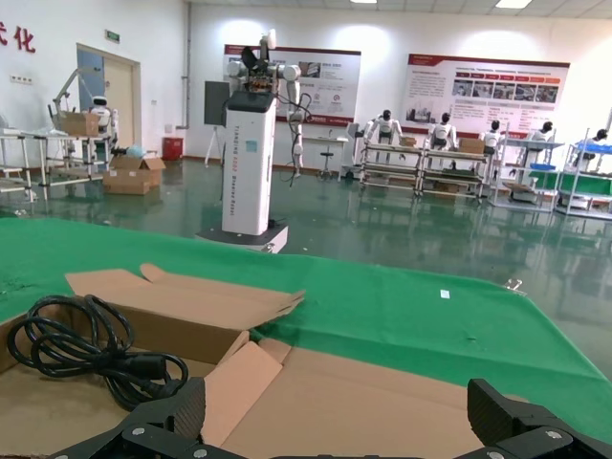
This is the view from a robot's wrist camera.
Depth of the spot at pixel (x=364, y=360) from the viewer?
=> That's 48.0 centimetres.
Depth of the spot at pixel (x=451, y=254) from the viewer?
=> That's 345.8 centimetres.
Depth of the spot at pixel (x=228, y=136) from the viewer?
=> That's 249.1 centimetres.
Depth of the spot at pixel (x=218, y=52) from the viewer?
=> That's 661.9 centimetres.
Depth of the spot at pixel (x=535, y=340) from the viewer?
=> That's 55.6 centimetres.
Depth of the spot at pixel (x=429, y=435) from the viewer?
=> That's 35.4 centimetres.
